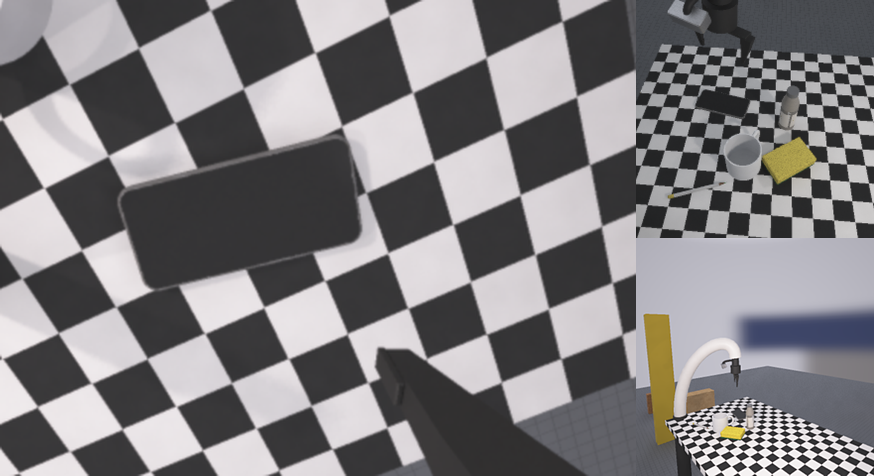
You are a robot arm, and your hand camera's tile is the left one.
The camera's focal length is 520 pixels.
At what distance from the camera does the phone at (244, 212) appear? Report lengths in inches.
approximately 13.3 in

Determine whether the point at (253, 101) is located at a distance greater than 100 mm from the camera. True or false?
true

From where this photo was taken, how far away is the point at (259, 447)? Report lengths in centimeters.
approximately 40.5 cm

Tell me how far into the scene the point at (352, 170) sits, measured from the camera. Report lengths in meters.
approximately 0.346 m

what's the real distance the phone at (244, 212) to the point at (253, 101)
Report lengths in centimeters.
approximately 7.0 cm

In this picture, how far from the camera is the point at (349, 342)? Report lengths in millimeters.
approximately 393 mm

